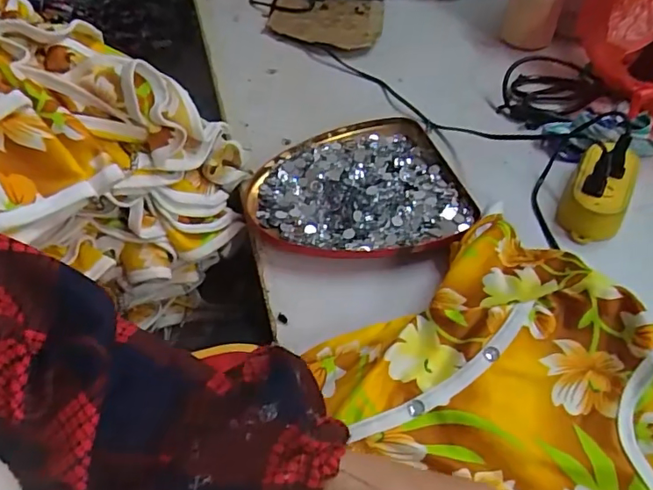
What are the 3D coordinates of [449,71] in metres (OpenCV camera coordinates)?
(0.166, -0.233, 0.704)

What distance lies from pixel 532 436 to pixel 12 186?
394 mm

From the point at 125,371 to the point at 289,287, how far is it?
8.91 inches

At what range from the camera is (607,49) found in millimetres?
606

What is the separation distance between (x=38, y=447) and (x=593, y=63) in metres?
0.699

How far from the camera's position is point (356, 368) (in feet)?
1.283

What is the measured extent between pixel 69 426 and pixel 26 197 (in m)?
0.182

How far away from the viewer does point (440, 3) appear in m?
0.856

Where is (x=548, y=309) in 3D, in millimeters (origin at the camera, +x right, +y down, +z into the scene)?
(170, 49, 400)

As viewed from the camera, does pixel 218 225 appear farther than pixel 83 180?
Yes

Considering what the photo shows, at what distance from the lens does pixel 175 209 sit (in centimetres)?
48.0

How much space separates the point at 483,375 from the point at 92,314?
26.3 centimetres

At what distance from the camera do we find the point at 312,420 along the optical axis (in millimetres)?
253

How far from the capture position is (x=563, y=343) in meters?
0.396

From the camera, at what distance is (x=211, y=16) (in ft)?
2.578

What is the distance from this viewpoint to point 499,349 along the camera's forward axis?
0.387 meters

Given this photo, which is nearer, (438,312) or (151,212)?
(438,312)

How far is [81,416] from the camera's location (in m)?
0.248

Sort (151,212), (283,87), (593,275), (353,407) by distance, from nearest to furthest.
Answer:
(353,407) → (593,275) → (151,212) → (283,87)

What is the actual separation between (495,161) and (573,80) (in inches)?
7.93

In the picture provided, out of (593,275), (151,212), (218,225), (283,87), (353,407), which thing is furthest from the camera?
(283,87)

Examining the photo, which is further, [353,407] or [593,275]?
[593,275]

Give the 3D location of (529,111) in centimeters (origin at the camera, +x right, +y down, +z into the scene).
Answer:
(24.2, -15.9, 62.6)
